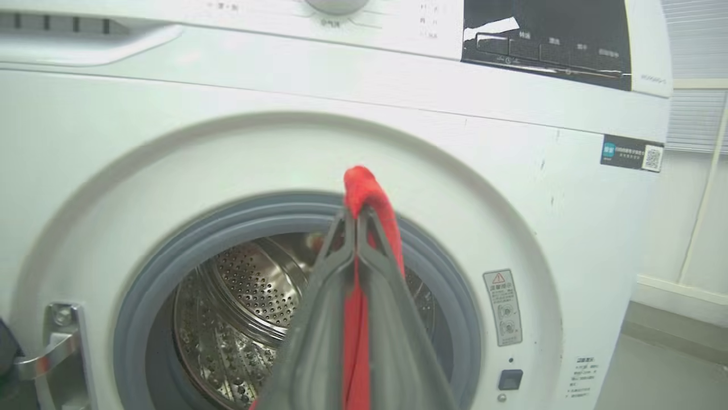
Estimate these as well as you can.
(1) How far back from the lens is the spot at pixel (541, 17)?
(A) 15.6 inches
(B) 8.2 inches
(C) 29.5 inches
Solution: (B)
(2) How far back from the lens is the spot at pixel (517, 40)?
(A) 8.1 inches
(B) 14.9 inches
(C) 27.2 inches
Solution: (A)
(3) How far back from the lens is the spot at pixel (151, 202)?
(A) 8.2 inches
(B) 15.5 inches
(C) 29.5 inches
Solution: (A)
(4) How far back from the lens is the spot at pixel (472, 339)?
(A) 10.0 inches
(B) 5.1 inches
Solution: (A)
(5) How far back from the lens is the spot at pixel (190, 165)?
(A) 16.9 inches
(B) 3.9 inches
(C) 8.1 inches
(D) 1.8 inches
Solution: (C)
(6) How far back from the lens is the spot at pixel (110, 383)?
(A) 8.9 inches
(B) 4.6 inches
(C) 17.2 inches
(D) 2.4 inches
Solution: (A)
